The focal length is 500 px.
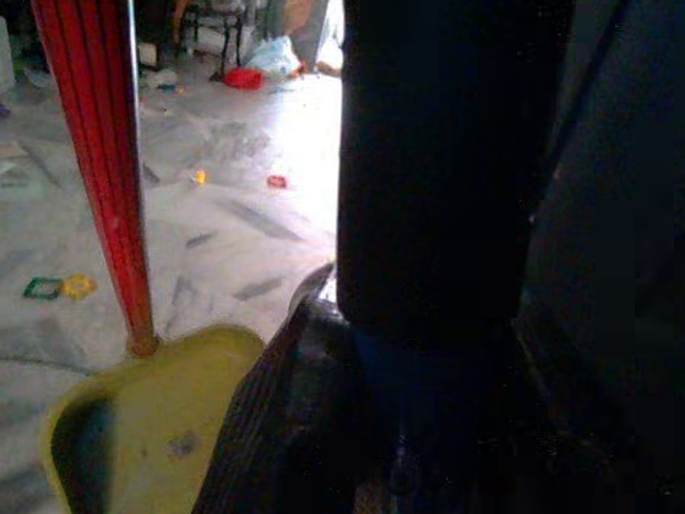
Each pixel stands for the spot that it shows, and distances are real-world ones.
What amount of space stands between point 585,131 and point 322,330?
43.0 centimetres

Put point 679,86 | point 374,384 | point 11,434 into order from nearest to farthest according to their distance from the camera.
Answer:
1. point 374,384
2. point 679,86
3. point 11,434

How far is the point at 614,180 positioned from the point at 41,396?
1069 millimetres

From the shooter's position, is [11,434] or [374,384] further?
[11,434]

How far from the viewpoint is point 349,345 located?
6.7 cm

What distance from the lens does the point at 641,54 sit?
1.250 feet

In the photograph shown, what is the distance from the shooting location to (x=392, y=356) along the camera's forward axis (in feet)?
0.206

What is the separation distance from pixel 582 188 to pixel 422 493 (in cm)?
43.5

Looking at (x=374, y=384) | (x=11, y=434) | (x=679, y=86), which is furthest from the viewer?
(x=11, y=434)

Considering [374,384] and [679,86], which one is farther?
[679,86]

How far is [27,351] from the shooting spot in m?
1.096

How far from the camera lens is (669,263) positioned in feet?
1.420

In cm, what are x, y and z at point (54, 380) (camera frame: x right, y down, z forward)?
(-58.9, 25.3, 104.3)

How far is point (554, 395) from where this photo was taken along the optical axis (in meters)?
0.059

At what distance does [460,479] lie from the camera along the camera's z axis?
0.071m

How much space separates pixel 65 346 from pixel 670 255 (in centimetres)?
116.0

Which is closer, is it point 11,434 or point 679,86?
point 679,86

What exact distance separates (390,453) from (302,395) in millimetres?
18

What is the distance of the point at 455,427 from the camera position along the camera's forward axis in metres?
0.066

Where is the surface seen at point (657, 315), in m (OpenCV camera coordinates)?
(0.295, 0.055, 0.457)

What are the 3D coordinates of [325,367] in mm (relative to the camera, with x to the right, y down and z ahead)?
(-2, 14, 63)

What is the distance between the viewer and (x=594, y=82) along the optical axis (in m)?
0.406

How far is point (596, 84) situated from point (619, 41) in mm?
35
